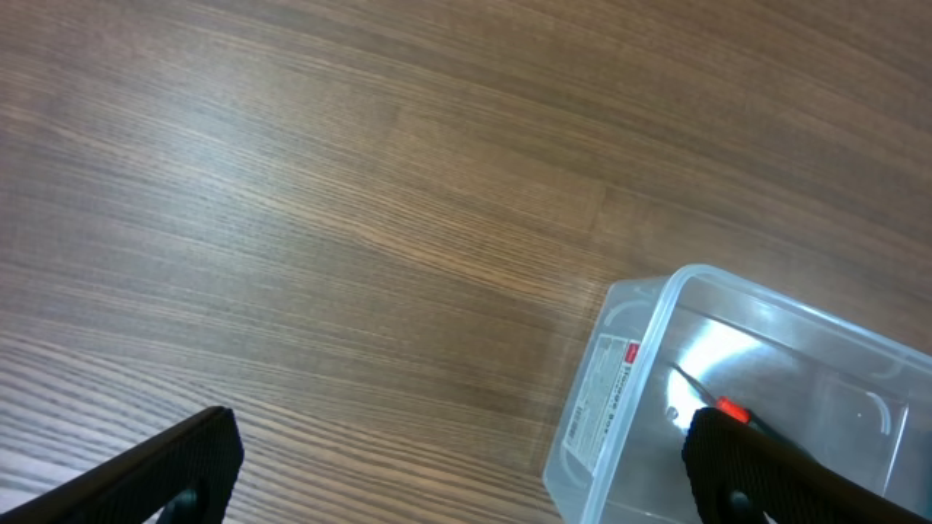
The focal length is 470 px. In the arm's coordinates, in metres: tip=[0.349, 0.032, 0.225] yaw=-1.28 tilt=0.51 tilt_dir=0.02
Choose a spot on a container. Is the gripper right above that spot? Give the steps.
Container: at (830, 380)
Spot straight below the gripper: (412, 324)
Offset right in the image ≈ 0.339 m
Offset up in the image ≈ -0.047 m
Image right, in the arm's axes = (cos(yaw), sin(yaw)) = (cos(-1.28), sin(-1.28)) = (0.287, -0.958)
Image up, in the arm's axes = (-sin(yaw), cos(yaw)) = (0.958, 0.287)
Move = offset right * image right + offset up * image up = 0.339 * (0.287, -0.958) + (-0.047) * (0.958, 0.287) = (0.052, -0.338) m
Target = tip + move = (0.349, 0.032) + (0.052, -0.338) = (0.401, -0.306) m
Distance to move = sqrt(0.052^2 + (-0.338)^2) = 0.342 m
Lined up (within 0.02 m)? 0.342 >= 0.02, so no
